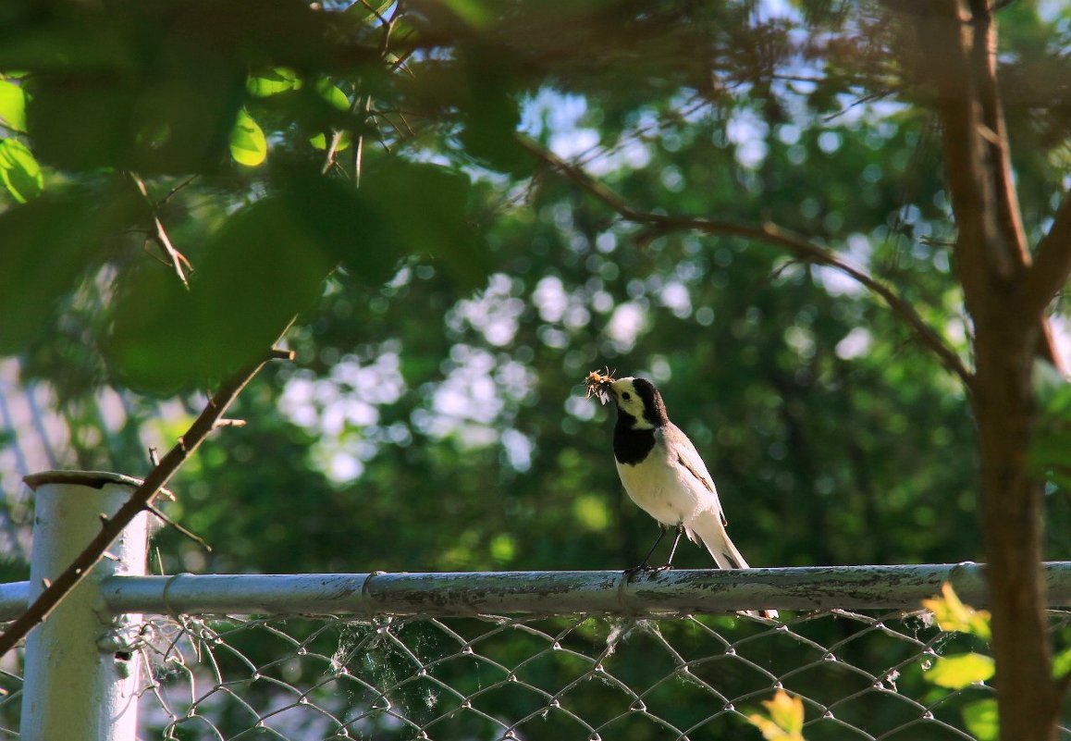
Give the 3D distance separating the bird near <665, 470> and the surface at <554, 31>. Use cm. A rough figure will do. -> 57 cm
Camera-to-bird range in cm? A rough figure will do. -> 105 cm
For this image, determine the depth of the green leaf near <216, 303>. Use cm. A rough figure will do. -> 48 cm
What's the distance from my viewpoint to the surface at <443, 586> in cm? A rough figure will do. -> 63 cm
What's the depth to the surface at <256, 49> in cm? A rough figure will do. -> 49 cm
